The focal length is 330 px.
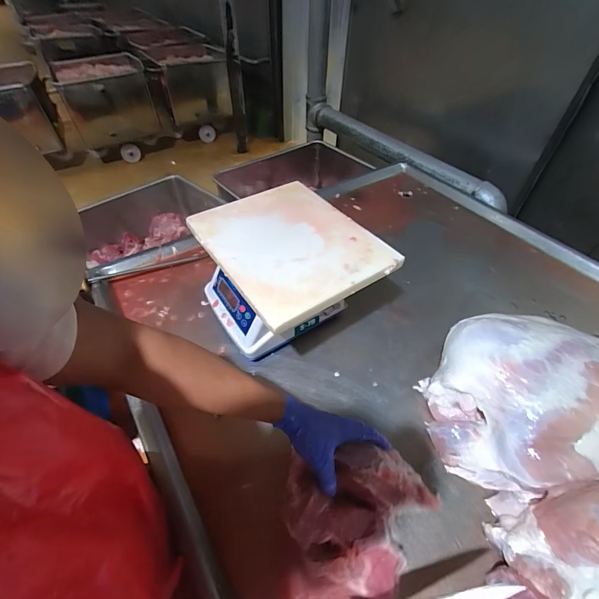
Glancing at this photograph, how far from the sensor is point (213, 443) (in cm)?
60.5

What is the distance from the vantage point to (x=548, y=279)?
2.829 feet

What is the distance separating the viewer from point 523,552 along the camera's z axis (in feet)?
1.48

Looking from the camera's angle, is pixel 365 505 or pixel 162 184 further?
pixel 162 184

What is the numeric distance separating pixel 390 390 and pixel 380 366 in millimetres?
55

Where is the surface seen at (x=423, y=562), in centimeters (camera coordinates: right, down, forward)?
(17.8, 37.8, 47.2)

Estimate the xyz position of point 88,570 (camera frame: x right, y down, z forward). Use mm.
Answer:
(-149, 191, 231)

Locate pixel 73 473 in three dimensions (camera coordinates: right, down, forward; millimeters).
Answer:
(-164, 126, 239)

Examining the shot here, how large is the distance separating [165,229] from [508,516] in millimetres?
1533

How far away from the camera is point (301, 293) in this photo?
1.852ft

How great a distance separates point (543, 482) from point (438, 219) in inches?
30.85

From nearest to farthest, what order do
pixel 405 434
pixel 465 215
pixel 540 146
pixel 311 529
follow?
pixel 311 529
pixel 405 434
pixel 465 215
pixel 540 146

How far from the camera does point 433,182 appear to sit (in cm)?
118.7

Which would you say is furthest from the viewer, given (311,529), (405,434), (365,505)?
(405,434)

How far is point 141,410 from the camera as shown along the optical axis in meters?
0.60

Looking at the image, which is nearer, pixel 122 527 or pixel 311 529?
pixel 122 527

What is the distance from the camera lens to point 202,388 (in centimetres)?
39.4

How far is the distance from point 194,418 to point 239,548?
306 millimetres

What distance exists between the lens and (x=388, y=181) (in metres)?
1.19

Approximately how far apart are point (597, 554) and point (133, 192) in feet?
5.88

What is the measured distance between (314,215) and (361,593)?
65.2 cm

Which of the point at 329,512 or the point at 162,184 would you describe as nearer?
the point at 329,512

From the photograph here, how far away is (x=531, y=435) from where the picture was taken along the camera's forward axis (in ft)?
1.65
